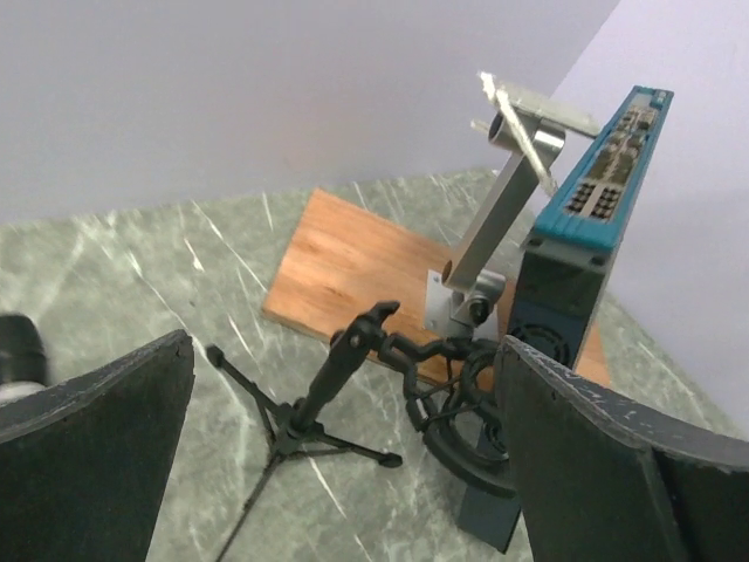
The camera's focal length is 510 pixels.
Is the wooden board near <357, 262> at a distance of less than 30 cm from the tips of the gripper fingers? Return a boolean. False
